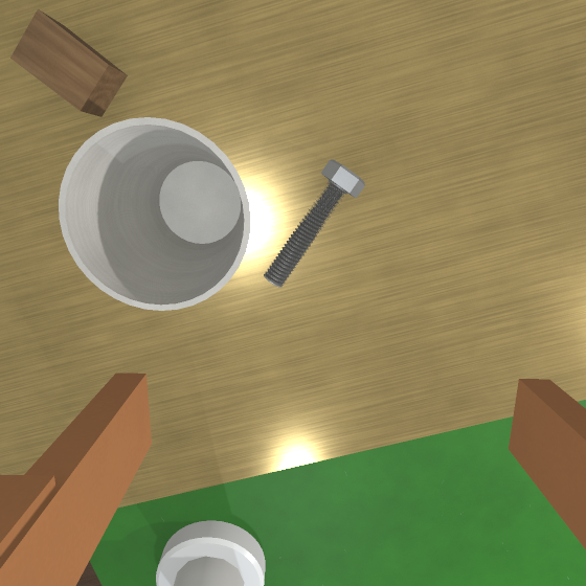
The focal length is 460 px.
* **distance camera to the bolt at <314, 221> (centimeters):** 29.8
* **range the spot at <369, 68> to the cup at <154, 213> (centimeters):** 16.9
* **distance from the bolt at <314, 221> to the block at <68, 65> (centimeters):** 17.1
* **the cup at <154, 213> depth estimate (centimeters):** 30.2
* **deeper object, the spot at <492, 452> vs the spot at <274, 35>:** spot at <492, 452>
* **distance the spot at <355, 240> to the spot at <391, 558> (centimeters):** 28.0
